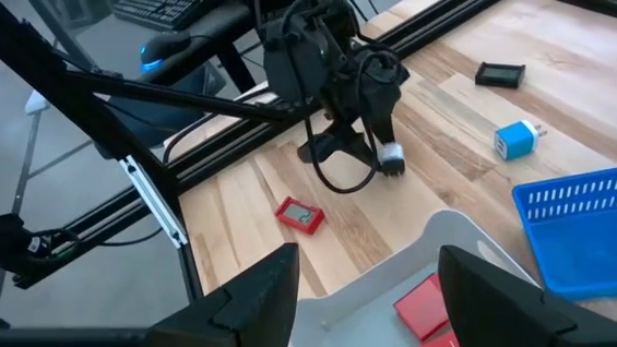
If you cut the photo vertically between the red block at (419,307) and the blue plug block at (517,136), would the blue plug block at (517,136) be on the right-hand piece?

Yes.

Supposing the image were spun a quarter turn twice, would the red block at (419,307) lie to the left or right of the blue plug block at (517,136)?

Right.

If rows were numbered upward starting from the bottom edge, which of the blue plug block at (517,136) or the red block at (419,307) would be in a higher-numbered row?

The blue plug block.

